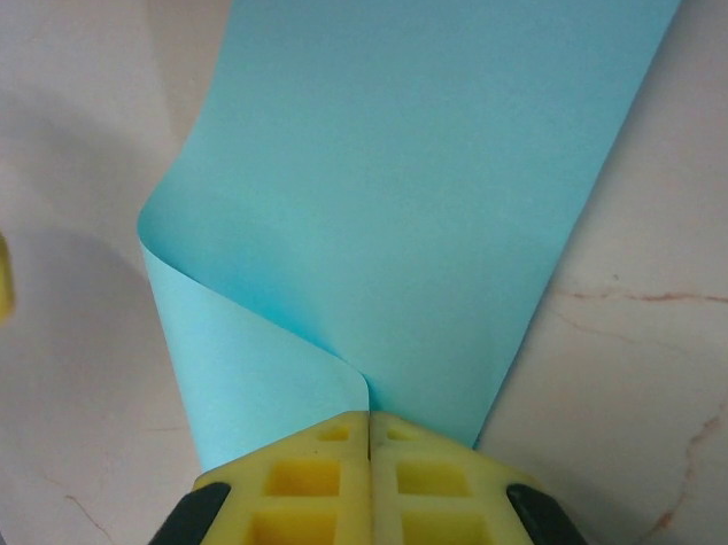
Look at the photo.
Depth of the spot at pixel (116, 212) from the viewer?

14.7 centimetres

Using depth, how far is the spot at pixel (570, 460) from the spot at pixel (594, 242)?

3.7 centimetres

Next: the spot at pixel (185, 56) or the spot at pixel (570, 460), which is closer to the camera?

the spot at pixel (570, 460)

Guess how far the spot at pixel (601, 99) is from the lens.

7.1 centimetres

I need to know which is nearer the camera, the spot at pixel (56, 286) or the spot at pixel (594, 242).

the spot at pixel (594, 242)

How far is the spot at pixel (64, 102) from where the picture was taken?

16.2 centimetres

